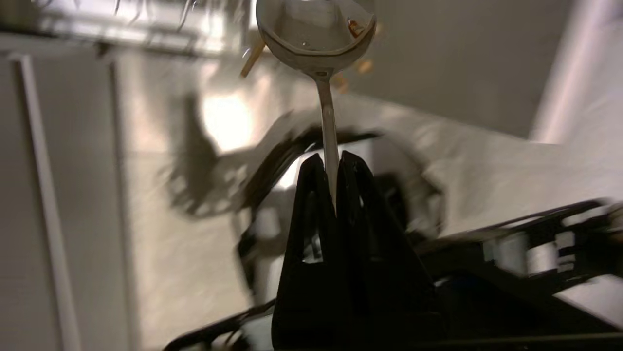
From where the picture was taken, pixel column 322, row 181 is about 106 millimetres away.
